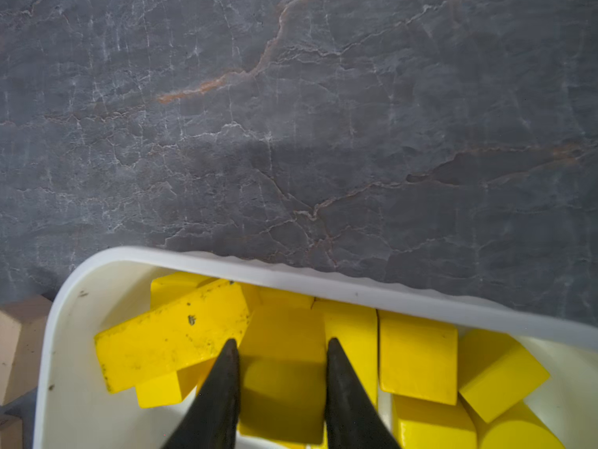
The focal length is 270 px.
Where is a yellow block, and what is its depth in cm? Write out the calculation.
Location: (500, 372)
Endpoints: (461, 394), (520, 345)
Span in pixels = √((520 - 461)² + (394 - 345)²) = 77 px
Real span ≈ 2.9 cm
Depth = focal length · real span / span in pixels = 270 · 2.9 / 77 = 10.2 cm
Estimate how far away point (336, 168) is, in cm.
15.6
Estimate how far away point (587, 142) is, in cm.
12.5
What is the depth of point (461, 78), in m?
0.140
